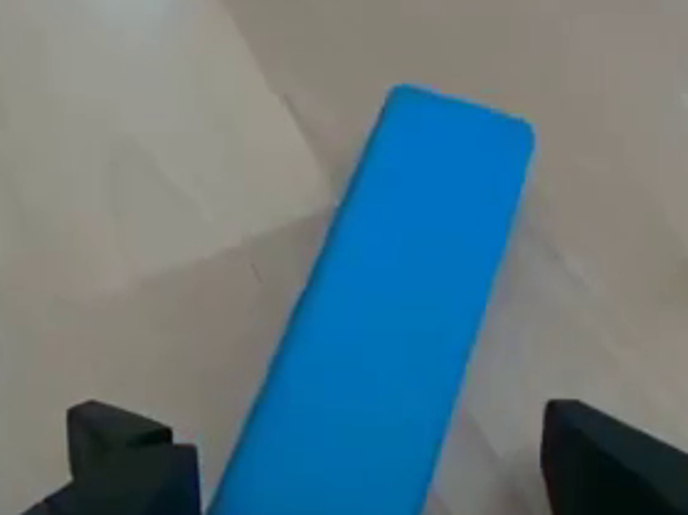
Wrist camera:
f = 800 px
From the camera, how far is the blue bar at pixel (373, 338), in centimetres? Answer: 10.7 cm
how about the point at (38, 405), is it farther than 20 cm from the camera
Yes or no? Answer: no
Is the point at (134, 151) nearer to the point the photo was taken from than the point at (262, 457)? Yes or no? Answer: no
What distance separates the point at (55, 107) from the camera, in centimetres? Answer: 15.2 cm
What's the camera's distance to the point at (558, 269), in centimetres? Answer: 13.2 cm
What is the distance between the camera and the point at (122, 459), in centimetres? Answer: 8.2 cm
Estimate the true distance between the blue bar at pixel (373, 338) and the point at (528, 67). (in centimetres) Answer: 7.3 cm
In this photo, does the point at (528, 67) lie less than 9.1 cm from the point the shot was taken from? Yes or no? Answer: no
